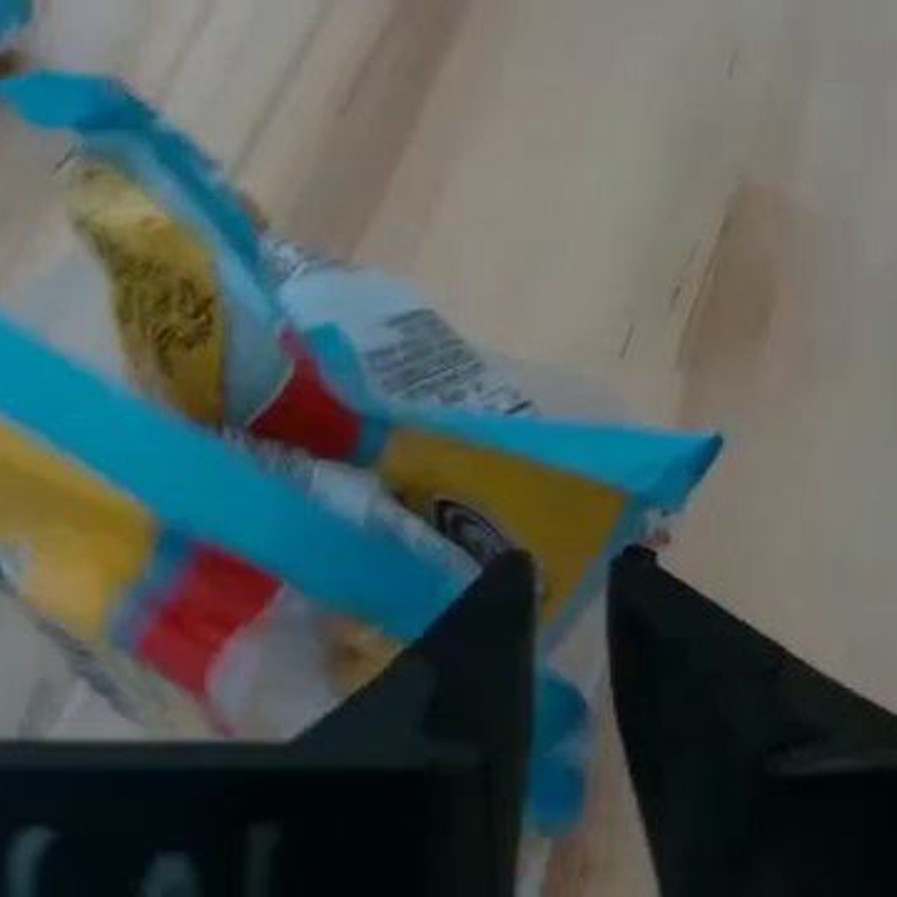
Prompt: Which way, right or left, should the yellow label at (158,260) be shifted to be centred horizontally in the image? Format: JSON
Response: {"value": "right"}

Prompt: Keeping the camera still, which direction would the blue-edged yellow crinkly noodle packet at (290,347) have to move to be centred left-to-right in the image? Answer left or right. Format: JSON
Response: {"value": "right"}

